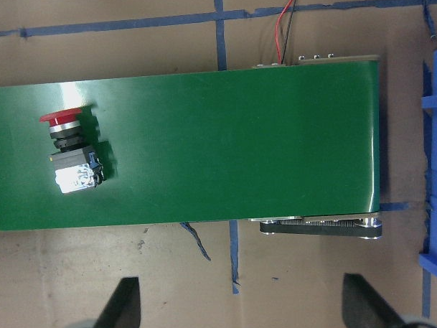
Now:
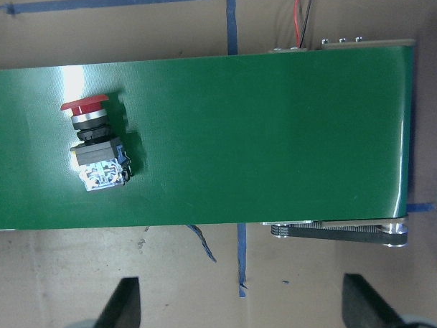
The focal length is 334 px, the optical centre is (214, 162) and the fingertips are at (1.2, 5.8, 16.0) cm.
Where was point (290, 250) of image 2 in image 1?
[279, 248]
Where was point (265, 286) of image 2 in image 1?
[256, 282]
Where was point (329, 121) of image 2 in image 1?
[305, 127]
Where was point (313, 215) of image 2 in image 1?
[296, 211]
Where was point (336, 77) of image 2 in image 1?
[311, 88]
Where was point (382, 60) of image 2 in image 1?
[351, 73]
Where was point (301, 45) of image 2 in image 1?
[282, 61]
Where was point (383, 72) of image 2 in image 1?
[353, 83]
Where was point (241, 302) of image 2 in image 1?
[235, 299]
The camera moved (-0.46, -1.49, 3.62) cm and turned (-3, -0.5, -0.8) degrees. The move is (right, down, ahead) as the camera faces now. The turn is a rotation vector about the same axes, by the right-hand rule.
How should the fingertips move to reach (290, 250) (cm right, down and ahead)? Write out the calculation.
Same point in image 1: (279, 248)
Lens distortion: small
Corrected for the turn = (279, 248) rotated by (3, 0.5, 0.8) degrees = (280, 231)
Shift in y = 231 − 250 = -19 px
Pixels from centre = 231 − 162 = 69 px
Depth = (focal length × move down − pixels from centre × move ahead) ÷ shift = (334 × (-1.49) − 69 × 3.62) ÷ (-19) = (-497.66 − 249.78) ÷ (-19) = -747.44 ÷ (-19) = 39.3 cm
Right of the camera = (x − centre x) × depth ÷ focal length = (290 − 214) × 39.3 ÷ 334 = 8.9 cm
Down from the camera = (y − centre y) × depth ÷ focal length = (250 − 162) × 39.3 ÷ 334 = 10.4 cm
Offset = (right, down, depth) − fingertips = (8.9, 10.4, 39.3) − (1.2, 5.8, 16.0) = (7.7, 4.6, 23.3) cm
Between the fingers? no
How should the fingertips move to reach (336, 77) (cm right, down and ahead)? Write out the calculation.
Same point in image 1: (311, 88)
Lens distortion: small
Corrected for the turn = (311, 88) rotated by (3, 0.5, 0.8) degrees = (317, 71)
Shift in x = 317 − 336 = -19 px
Pixels from centre = 317 − 214 = 103 px
Depth = (focal length × move right − pixels from centre × move ahead) ÷ shift = (334 × (-0.46) − 103 × 3.62) ÷ (-19) = (-153.64 − 372.86) ÷ (-19) = -526.5 ÷ (-19) = 27.7 cm
Right of the camera = (x − centre x) × depth ÷ focal length = (336 − 214) × 27.7 ÷ 334 = 10.1 cm
Down from the camera = (y − centre y) × depth ÷ focal length = (77 − 162) × 27.7 ÷ 334 = -7.0 cm
Offset = (right, down, depth) − fingertips = (10.1, -7.0, 27.7) − (1.2, 5.8, 16.0) = (8.9, -12.8, 11.7) cm
Between the fingers? no
